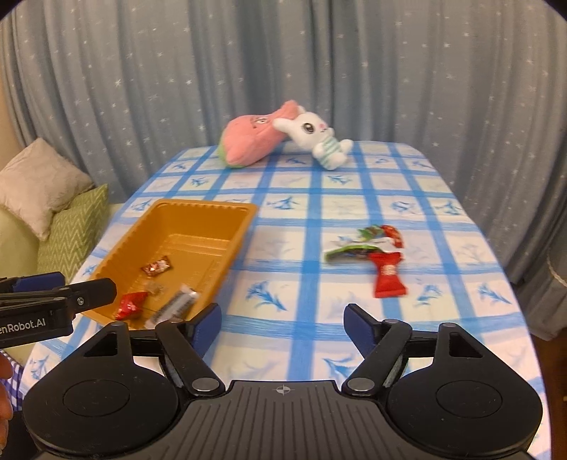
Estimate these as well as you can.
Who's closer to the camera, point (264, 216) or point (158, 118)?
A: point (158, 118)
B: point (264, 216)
B
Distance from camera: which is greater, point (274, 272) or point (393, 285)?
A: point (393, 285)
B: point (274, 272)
B
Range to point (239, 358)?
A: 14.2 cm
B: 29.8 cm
B
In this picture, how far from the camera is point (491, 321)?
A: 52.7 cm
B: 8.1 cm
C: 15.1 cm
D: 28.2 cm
D
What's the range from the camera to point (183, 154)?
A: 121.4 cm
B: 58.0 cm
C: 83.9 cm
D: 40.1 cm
C
